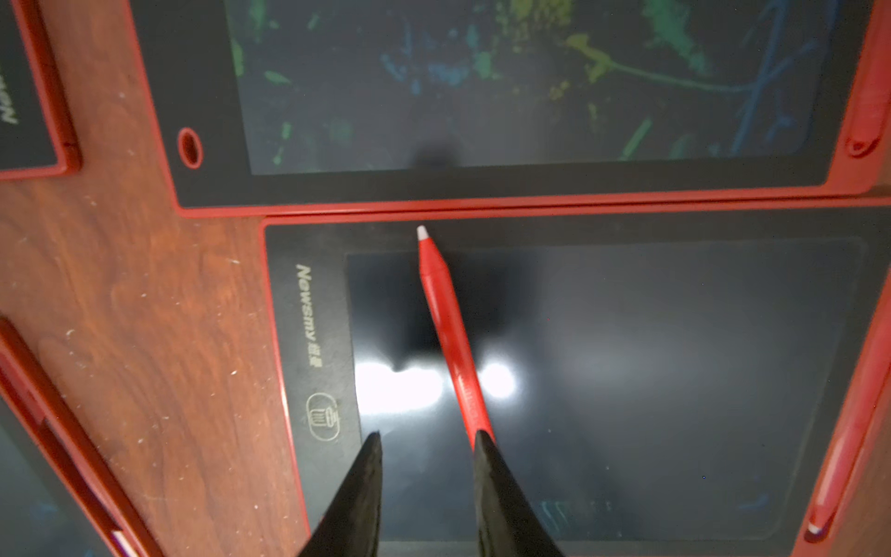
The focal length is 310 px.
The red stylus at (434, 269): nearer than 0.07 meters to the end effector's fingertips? yes
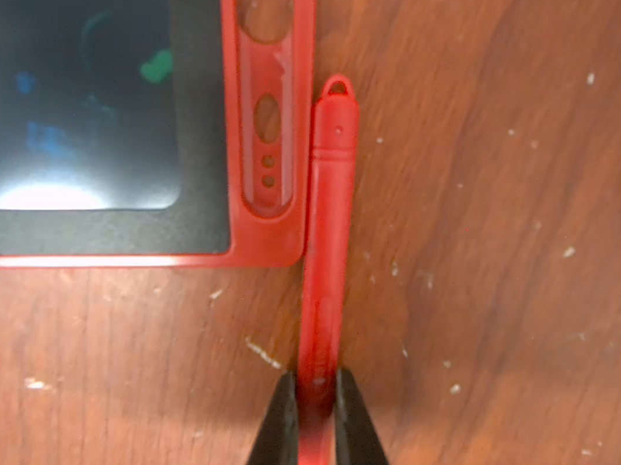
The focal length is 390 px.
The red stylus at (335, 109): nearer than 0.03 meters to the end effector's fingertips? no
